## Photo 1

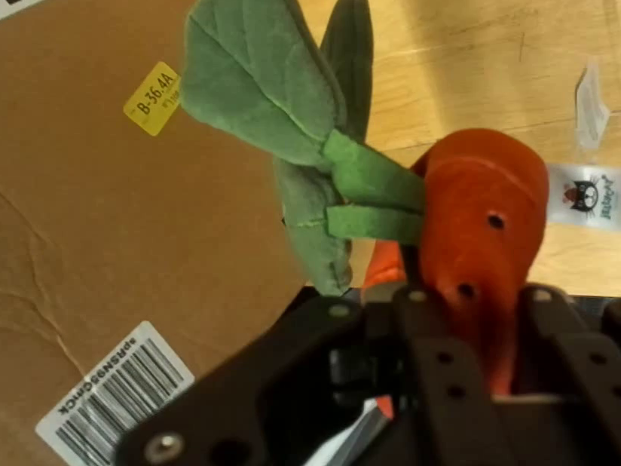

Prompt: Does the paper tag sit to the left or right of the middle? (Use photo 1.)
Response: Left.

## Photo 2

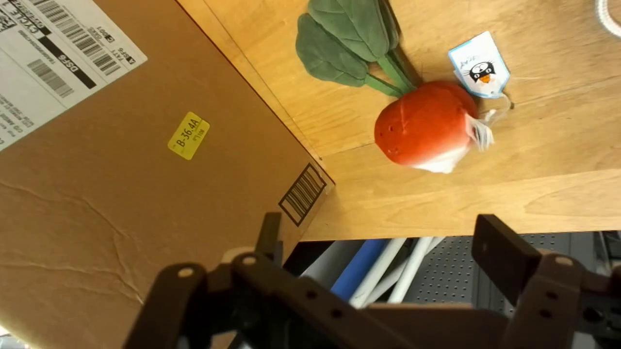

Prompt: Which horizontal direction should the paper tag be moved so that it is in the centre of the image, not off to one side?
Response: Left.

